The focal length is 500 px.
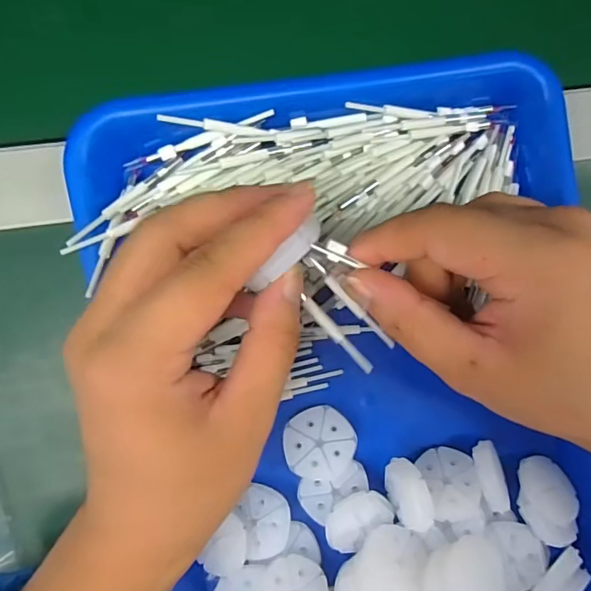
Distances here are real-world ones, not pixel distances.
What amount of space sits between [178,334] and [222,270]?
0.085 feet

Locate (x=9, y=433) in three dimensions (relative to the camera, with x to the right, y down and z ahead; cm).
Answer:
(-15.4, 7.6, 27.8)

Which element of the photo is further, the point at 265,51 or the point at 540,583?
the point at 265,51

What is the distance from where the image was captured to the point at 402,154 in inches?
10.37

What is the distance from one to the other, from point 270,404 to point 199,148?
14.2cm

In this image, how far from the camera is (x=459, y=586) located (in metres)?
0.23

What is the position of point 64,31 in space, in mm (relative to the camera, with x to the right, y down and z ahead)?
(-298, -340, 708)

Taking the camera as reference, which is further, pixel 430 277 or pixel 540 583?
pixel 540 583

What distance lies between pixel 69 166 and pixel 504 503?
278 mm

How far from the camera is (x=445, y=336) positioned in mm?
189

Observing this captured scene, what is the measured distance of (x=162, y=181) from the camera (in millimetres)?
252

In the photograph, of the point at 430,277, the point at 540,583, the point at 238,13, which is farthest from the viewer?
the point at 238,13

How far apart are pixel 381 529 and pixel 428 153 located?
0.20 meters

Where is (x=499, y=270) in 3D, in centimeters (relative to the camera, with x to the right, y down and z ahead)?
(7.1, -0.9, 17.0)

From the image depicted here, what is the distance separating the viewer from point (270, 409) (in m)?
0.19

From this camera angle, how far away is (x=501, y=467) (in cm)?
27.0

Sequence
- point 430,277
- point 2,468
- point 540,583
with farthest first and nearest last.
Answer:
point 2,468 → point 540,583 → point 430,277

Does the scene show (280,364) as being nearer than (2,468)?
Yes

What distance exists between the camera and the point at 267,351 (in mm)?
187

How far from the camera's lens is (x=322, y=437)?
26.1 cm

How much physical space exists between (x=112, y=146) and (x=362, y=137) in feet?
0.40

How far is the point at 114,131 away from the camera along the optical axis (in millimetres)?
253

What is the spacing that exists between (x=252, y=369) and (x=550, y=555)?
201mm
